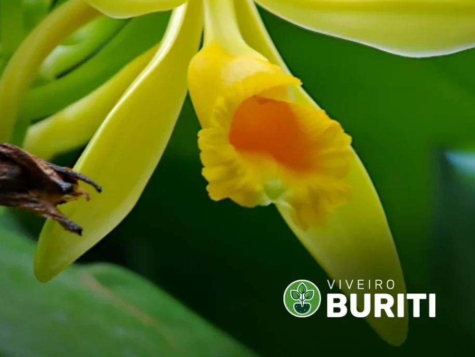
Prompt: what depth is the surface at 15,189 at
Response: approximately 18.1 cm

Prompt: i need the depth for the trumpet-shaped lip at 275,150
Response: approximately 19.7 cm

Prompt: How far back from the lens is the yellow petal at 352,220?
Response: approximately 20.9 cm

